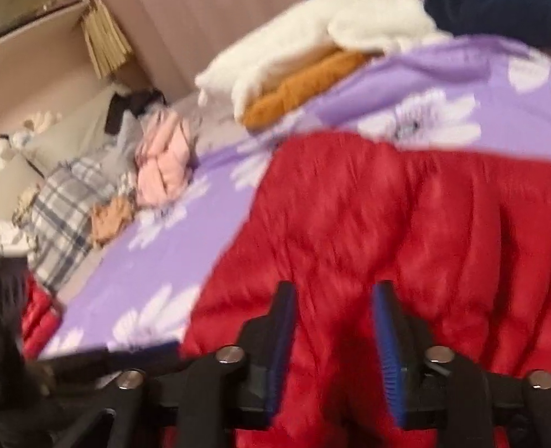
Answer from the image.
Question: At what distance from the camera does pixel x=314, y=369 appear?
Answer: 12.8 cm

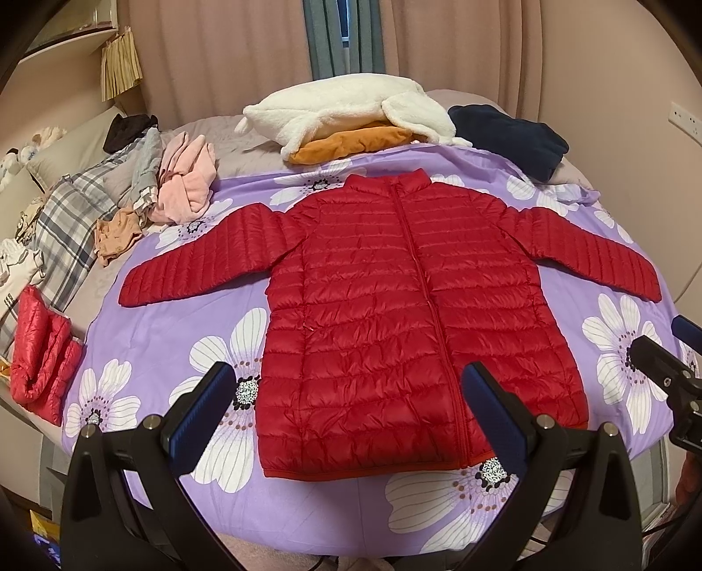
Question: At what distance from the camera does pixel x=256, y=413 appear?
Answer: 23.1 cm

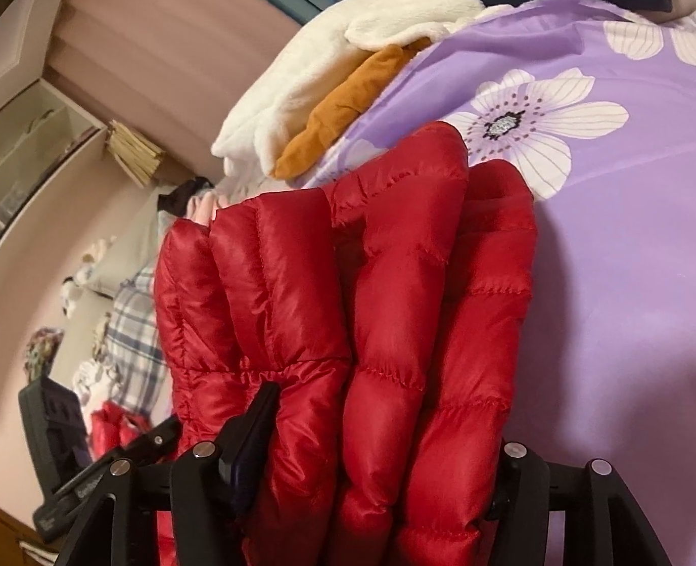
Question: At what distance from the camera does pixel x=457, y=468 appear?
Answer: 6.4 cm

